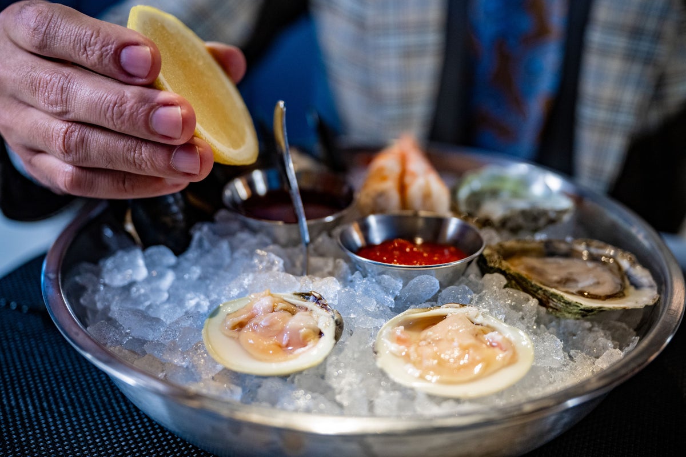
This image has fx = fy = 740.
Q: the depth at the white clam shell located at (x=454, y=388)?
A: 244 mm
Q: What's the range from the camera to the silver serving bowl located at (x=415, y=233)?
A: 334 mm
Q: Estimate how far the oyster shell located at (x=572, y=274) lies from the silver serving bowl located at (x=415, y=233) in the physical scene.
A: 70 mm
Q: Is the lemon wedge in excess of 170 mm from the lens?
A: Yes
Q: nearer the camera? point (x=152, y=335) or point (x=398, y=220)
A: Point (x=152, y=335)
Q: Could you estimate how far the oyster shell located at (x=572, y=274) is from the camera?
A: 318 mm
